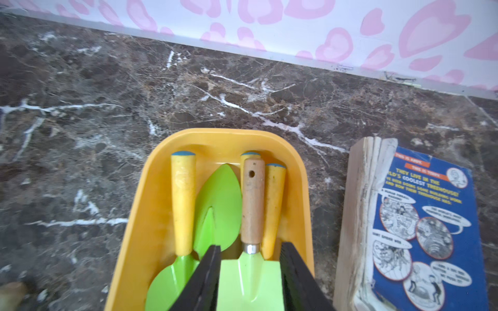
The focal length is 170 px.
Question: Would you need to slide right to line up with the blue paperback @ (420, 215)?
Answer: Yes

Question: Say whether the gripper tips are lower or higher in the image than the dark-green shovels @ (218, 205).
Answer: Lower

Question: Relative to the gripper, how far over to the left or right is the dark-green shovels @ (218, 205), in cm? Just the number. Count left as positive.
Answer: +3.4

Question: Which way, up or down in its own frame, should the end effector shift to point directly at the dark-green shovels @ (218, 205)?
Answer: down

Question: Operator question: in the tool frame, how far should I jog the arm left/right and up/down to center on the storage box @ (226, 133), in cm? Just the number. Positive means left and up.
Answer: [+2.3, +2.4]

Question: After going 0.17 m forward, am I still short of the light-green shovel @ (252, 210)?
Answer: No

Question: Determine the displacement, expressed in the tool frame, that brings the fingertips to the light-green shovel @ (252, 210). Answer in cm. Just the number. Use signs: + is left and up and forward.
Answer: [-0.4, -3.4, +7.0]

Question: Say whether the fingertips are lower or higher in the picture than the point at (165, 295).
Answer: Higher

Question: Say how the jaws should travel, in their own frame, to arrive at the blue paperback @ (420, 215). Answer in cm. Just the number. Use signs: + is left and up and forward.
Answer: [-18.9, -5.1, +8.2]

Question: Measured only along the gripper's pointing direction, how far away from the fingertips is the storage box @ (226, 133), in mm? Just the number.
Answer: 115

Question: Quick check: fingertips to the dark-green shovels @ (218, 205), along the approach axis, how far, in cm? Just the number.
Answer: 9.0

